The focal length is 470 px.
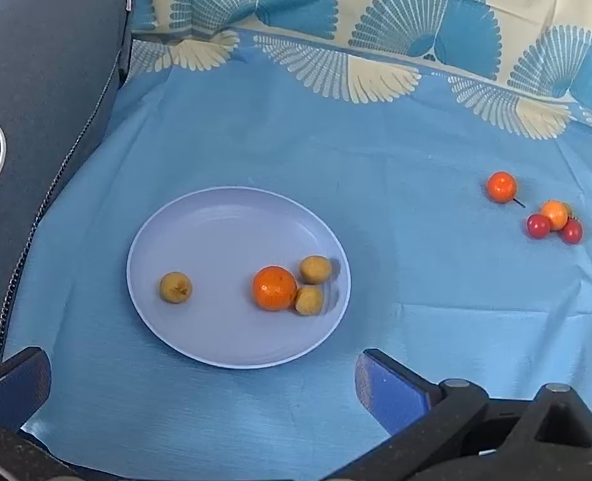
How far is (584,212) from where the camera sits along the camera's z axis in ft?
1.838

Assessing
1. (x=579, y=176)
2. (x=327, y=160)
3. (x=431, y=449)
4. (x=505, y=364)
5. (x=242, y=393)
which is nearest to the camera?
(x=431, y=449)

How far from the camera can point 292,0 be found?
0.629m

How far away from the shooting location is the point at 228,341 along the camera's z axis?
0.369 meters

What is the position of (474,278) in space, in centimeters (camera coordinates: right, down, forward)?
(18.6, 3.8, 46.1)

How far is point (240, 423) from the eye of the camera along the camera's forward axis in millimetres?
331

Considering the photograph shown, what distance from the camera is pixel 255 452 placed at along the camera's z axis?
1.048ft

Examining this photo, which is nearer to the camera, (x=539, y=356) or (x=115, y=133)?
(x=539, y=356)

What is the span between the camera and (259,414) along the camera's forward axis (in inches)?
13.35

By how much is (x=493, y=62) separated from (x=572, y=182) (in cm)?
24.6

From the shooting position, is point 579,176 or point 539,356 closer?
point 539,356

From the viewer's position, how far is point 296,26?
661 mm

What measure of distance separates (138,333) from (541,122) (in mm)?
676

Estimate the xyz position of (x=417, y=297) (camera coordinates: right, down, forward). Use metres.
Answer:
(0.117, 0.053, 0.436)

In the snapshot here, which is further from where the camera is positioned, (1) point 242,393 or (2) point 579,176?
(2) point 579,176

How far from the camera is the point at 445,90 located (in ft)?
2.206

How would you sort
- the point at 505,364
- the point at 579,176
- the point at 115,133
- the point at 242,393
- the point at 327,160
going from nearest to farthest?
the point at 242,393 < the point at 505,364 < the point at 115,133 < the point at 327,160 < the point at 579,176

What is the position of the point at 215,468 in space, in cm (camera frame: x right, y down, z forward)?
(-5.2, 16.4, 30.6)

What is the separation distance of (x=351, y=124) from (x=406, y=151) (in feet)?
0.255

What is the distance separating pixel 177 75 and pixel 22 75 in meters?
0.261

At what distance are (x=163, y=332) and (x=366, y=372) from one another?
254mm

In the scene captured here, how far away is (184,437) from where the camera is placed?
0.315 metres

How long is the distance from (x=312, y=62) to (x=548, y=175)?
0.377 metres
